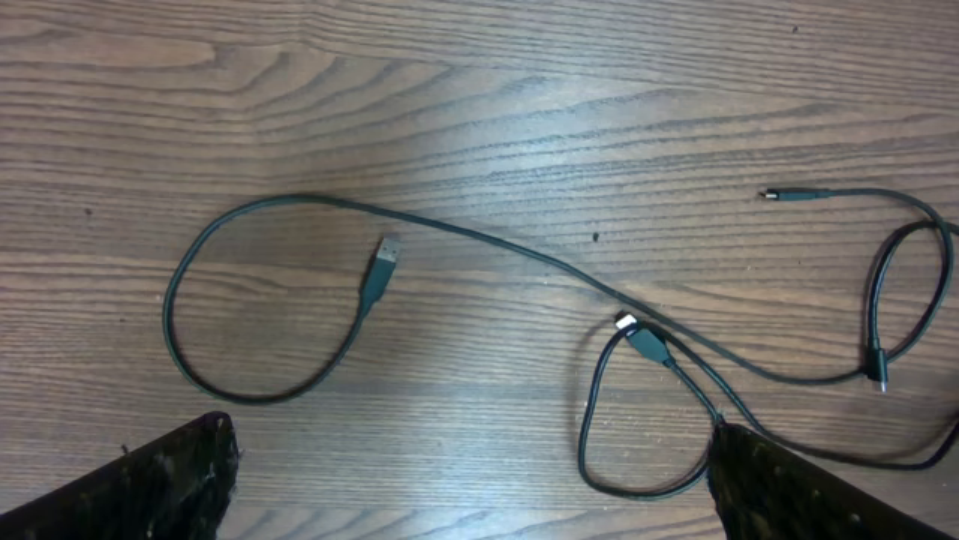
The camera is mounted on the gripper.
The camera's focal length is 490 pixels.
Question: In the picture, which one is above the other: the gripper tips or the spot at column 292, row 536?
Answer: the gripper tips

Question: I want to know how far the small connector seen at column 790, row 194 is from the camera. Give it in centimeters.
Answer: 31.2

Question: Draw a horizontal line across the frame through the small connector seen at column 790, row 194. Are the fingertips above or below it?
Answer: below

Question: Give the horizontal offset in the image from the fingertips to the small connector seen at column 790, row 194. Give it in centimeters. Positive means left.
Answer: -20.0

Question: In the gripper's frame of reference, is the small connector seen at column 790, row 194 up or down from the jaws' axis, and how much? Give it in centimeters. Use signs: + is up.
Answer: -2.1

